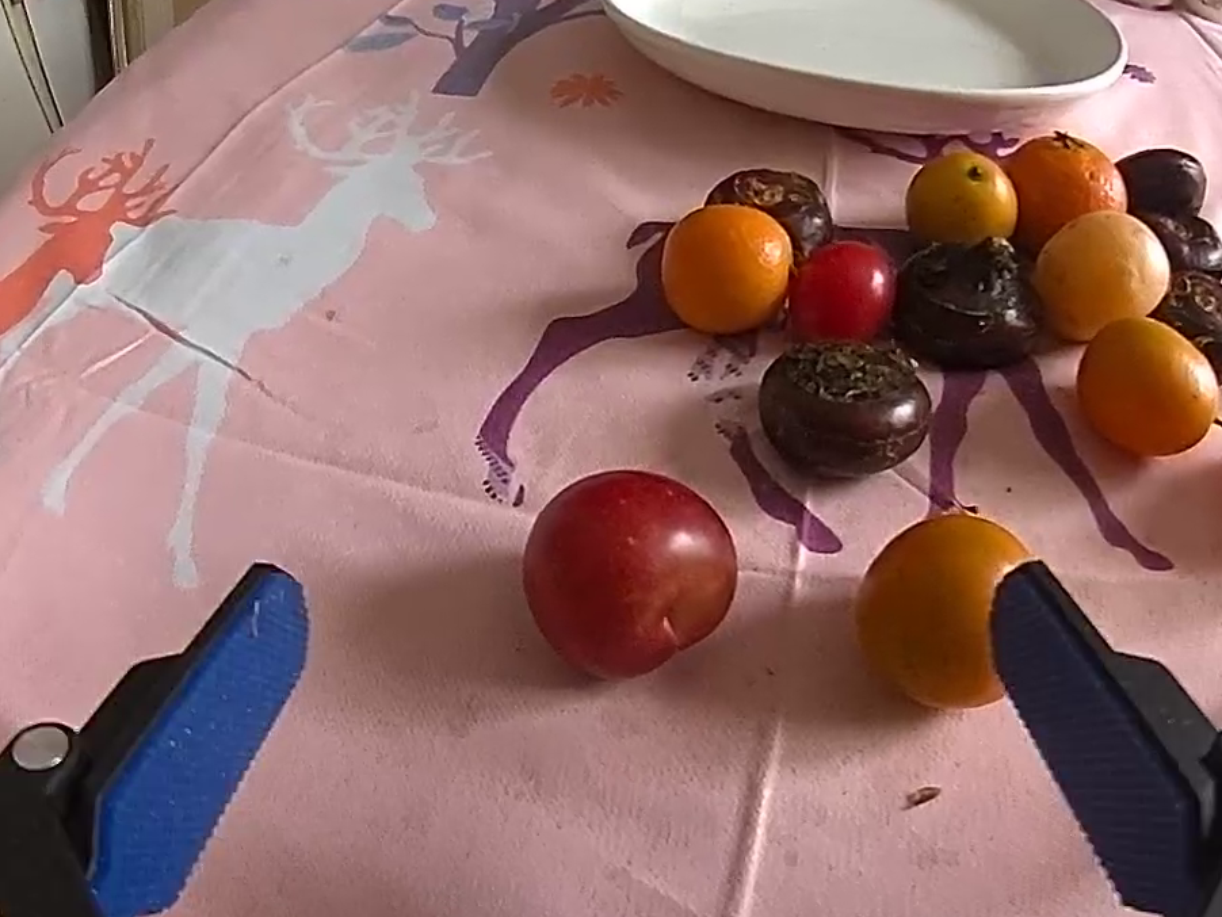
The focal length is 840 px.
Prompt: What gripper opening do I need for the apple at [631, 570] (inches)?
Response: 1.6

